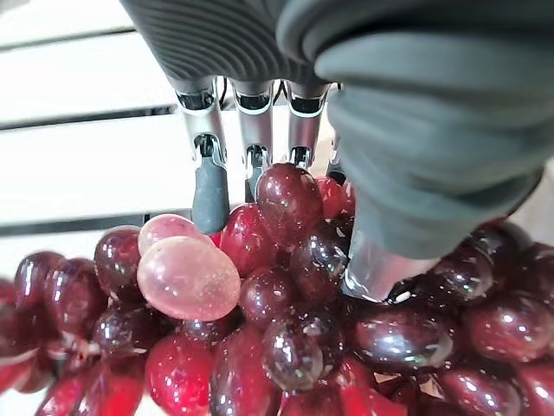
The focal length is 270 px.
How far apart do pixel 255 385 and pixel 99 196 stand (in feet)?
0.481

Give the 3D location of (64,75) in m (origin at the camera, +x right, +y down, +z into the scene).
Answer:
(-0.150, -0.103, 0.187)

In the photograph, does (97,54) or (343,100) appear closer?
(343,100)

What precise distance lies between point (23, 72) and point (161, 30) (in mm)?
215

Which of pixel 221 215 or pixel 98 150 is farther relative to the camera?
pixel 98 150

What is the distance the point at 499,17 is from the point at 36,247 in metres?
0.218

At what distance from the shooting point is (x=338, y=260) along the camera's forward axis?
0.085 metres

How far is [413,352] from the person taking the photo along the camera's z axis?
83 mm

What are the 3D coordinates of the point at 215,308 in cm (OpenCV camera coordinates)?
(-2.2, 2.7, 8.8)

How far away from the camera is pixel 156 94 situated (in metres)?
0.177

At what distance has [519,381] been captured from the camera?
0.086 metres

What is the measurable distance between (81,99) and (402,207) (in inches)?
8.44

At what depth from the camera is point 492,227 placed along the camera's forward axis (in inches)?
3.78

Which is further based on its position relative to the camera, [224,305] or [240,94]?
[240,94]

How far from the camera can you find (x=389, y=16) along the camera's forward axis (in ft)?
0.145

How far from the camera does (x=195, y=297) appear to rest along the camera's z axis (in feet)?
0.277

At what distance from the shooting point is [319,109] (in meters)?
0.127
